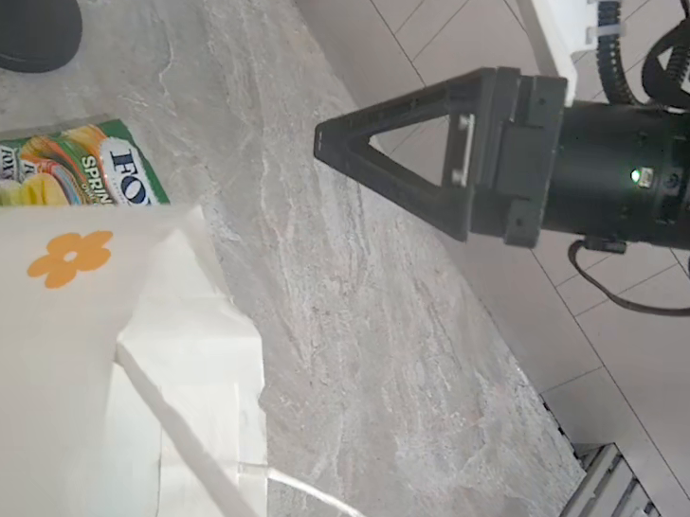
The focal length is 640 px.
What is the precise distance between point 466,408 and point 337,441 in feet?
0.528

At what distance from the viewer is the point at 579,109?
0.275 m

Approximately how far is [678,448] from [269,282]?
0.491m

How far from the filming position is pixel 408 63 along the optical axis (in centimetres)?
75.4

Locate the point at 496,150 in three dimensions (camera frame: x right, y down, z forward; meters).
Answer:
(0.062, -0.042, 0.272)

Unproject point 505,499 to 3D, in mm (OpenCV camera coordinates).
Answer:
(147, 211, 593)

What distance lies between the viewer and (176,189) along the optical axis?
51.4 centimetres

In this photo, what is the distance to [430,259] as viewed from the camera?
0.678 metres

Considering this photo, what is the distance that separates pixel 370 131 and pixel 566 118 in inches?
3.35

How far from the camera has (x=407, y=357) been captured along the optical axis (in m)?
0.594

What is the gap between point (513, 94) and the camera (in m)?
0.272

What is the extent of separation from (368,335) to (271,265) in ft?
0.356

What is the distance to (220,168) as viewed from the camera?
553 millimetres

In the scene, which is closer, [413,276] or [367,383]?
[367,383]

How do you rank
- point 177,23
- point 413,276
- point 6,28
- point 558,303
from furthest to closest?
point 558,303 → point 413,276 → point 177,23 → point 6,28

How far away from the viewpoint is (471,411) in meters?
0.615

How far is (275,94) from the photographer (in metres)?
0.639

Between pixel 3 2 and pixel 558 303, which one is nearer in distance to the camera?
pixel 3 2

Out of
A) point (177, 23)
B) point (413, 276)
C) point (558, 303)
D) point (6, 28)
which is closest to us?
point (6, 28)

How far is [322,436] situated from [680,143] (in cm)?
33.0

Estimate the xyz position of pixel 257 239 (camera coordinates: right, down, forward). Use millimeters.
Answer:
(-78, -14, 544)

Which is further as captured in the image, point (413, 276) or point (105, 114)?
point (413, 276)

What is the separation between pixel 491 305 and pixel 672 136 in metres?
0.528
